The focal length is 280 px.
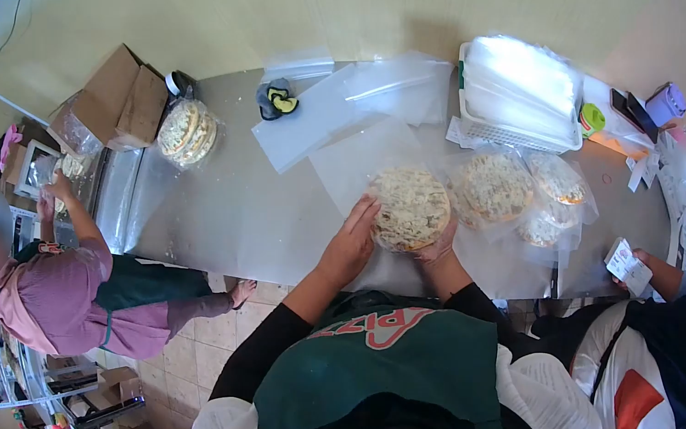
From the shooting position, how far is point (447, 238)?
442 mm

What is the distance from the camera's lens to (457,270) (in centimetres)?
42.4

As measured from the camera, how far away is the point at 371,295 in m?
0.476

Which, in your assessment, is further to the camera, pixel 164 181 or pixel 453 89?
pixel 164 181

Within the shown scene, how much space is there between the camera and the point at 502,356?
0.217m

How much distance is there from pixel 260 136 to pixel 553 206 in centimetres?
71.3

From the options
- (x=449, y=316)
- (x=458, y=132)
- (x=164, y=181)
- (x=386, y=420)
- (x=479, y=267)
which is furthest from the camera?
(x=164, y=181)

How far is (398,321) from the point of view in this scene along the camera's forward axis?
28.0 cm

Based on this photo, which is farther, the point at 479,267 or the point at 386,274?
the point at 386,274

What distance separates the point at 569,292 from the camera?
0.478 meters

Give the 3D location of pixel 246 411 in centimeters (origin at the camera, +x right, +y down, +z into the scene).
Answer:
(-9.8, 19.2, 21.5)

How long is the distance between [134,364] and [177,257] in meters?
1.676

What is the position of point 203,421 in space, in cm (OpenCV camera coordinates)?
(-15.1, 21.3, 20.6)

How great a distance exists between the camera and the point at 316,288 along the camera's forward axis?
404 mm

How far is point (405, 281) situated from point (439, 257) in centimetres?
20.1

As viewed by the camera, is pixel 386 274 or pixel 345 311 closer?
pixel 345 311

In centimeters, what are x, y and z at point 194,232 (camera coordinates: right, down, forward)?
(-39.0, 4.6, 66.3)

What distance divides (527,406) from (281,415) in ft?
0.663

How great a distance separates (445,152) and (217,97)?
0.669m

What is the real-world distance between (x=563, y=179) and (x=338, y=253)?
1.670 ft

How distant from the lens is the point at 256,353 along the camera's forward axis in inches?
14.82

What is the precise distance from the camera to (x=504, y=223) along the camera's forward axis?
20.54 inches

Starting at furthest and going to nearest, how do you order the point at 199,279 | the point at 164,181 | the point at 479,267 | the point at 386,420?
the point at 199,279 > the point at 164,181 > the point at 479,267 > the point at 386,420
